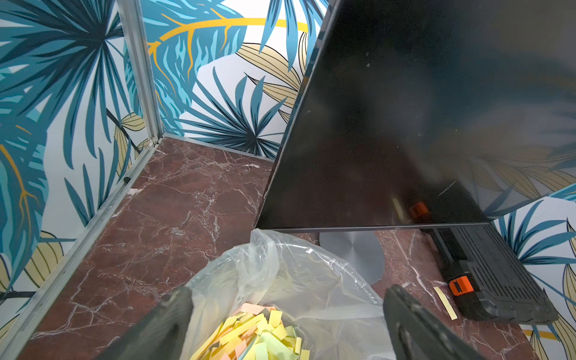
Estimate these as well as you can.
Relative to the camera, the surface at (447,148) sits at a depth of 0.241 m.
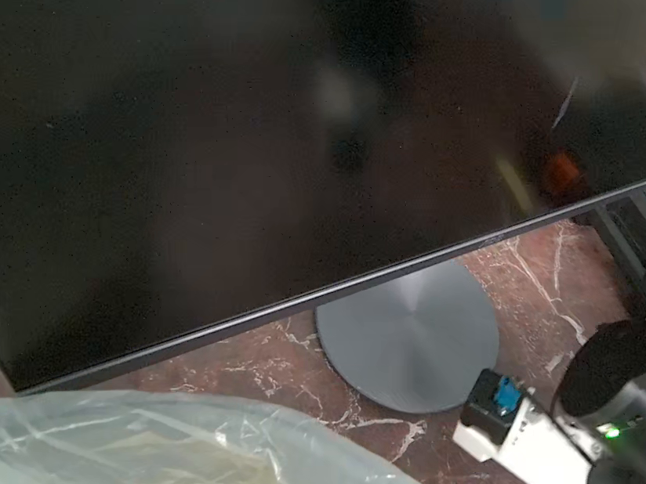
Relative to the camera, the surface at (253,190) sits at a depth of 0.237 m.
